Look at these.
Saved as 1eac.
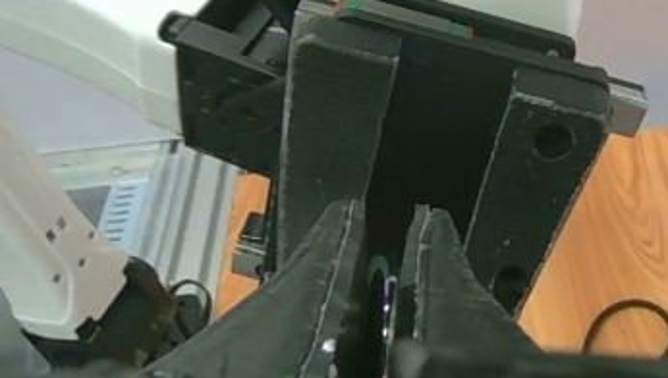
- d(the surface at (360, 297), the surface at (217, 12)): 218mm
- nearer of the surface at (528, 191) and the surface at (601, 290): the surface at (528, 191)
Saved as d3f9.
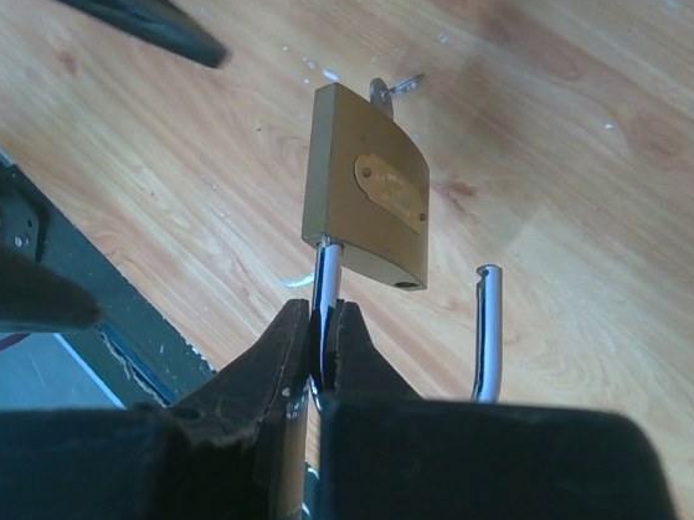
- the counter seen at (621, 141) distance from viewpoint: 185mm
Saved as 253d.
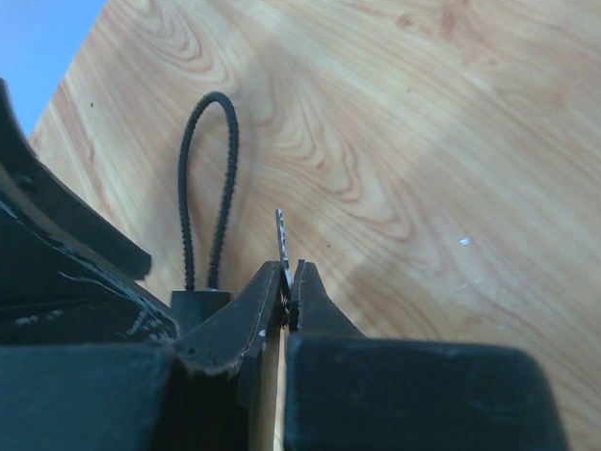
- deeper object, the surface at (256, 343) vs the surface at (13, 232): the surface at (13, 232)
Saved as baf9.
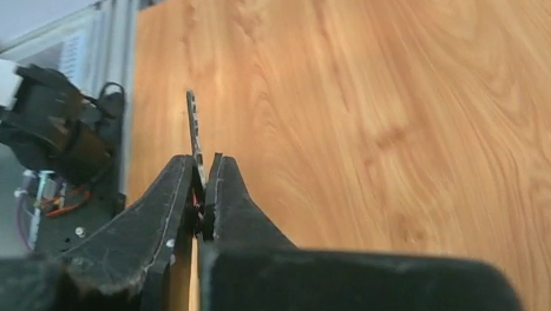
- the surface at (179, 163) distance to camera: 132mm
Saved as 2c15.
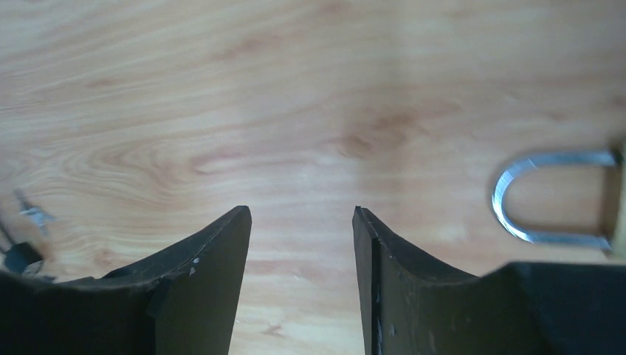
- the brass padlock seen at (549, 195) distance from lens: 193mm
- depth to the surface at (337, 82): 216mm
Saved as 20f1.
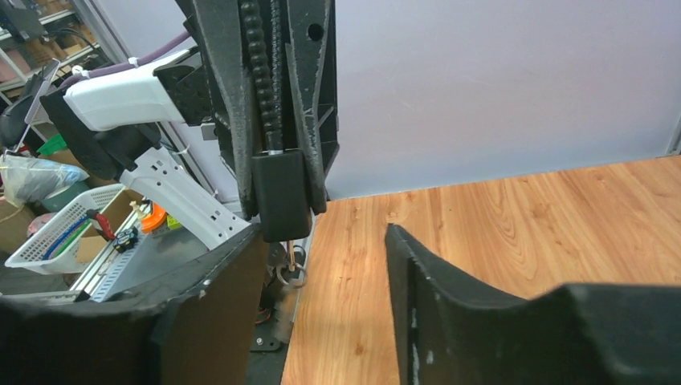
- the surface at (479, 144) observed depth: 716mm
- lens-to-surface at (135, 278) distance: 768mm
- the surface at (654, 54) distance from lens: 571mm
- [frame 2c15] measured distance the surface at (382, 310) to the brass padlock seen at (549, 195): 171mm
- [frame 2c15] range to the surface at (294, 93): 227mm
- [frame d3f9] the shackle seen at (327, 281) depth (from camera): 145mm
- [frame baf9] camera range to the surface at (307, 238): 452mm
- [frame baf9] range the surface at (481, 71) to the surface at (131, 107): 389mm
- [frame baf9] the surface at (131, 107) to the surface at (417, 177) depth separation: 167mm
